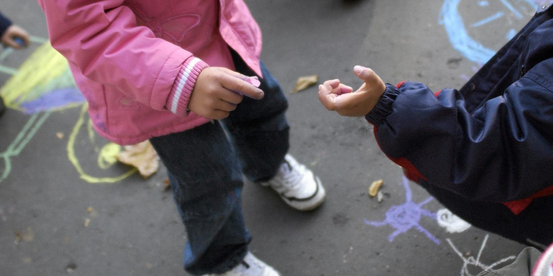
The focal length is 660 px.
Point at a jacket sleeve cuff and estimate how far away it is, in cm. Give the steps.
Pixel: (185, 85)
Endpoints: (173, 112), (197, 57)
Size in the image = √((197 - 173)² + (112 - 57)²) = 60 px
True size ≈ 8.7 cm
Depth = focal length × true size / size in the image = 660 × 8.7 / 60 = 95.7 cm
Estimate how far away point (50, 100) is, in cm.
172.4
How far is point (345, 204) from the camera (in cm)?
134.0
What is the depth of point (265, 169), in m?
1.310
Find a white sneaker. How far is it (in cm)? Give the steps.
Pixel: (297, 185)
Endpoints: (279, 169), (320, 204)
Size in the image = √((320 - 279)² + (204 - 169)²) = 54 px
True size ≈ 11.0 cm
Depth = focal length × true size / size in the image = 660 × 11.0 / 54 = 134.4 cm
